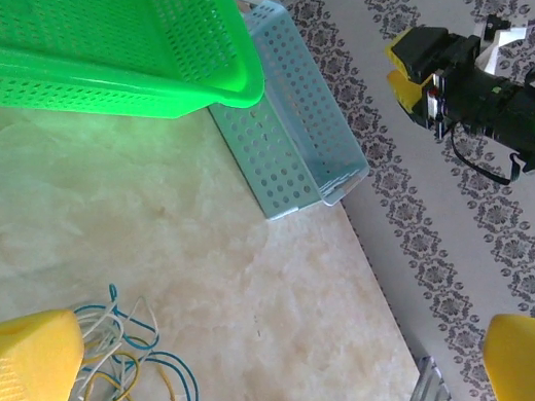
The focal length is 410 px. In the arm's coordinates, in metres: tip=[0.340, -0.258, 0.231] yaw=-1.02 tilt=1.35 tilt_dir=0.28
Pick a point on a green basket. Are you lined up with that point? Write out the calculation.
Green basket: pixel (122, 25)
Where the gripper would land if lowered straight down: below the image
Error right in the image ≈ -0.034 m
Error up in the image ≈ 0.375 m
Image right, in the arm's axes = (cos(yaw), sin(yaw)) = (cos(-1.02), sin(-1.02)) = (0.523, -0.852)
Image up, in the arm's axes = (-sin(yaw), cos(yaw)) = (0.852, 0.523)
Move = error right × image right + error up × image up = -0.034 × (0.523, -0.852) + 0.375 × (0.852, 0.523) = (0.302, 0.225) m
Goal = tip + move = (0.340, -0.258) + (0.302, 0.225) = (0.642, -0.033) m
Distance to move = √(0.302² + 0.225²) = 0.377 m
Lined up (within 0.02 m)? 0.377 ≥ 0.02, so no
